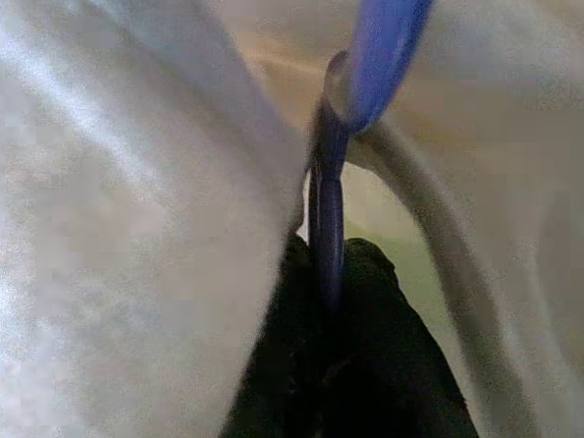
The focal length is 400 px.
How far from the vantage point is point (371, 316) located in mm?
64

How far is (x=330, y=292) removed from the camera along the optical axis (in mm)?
68

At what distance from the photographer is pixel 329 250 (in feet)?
0.230

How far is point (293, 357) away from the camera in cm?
5.8

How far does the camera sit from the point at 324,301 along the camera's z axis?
68 millimetres

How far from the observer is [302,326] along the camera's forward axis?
0.062m

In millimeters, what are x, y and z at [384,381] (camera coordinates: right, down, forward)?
(13, 24, 58)

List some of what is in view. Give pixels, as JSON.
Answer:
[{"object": "purple hanger", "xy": [327, 201]}]

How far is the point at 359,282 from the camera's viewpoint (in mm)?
69

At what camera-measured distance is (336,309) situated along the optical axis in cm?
6.7
